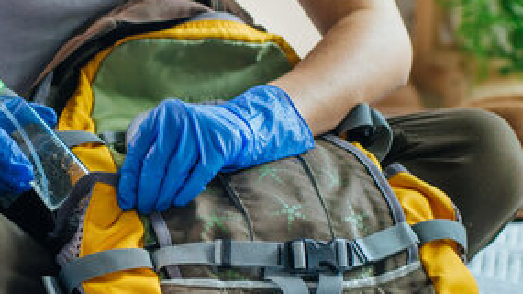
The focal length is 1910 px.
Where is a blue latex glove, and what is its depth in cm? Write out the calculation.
Position in the image: (206, 146)
Edges: (118, 182), (296, 111)
Size in pixels = √((296 − 118)² + (182 − 111)²) = 192 px
True size ≈ 15.2 cm
Depth = focal length × true size / size in pixels = 1910 × 15.2 / 192 = 151.2 cm
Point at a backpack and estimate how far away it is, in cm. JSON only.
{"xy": [254, 228], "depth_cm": 152.2}
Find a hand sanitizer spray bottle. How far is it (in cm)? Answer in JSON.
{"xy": [22, 129], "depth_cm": 158.5}
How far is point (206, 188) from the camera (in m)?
1.56
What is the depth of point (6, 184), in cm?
158.9
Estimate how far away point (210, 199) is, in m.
1.54
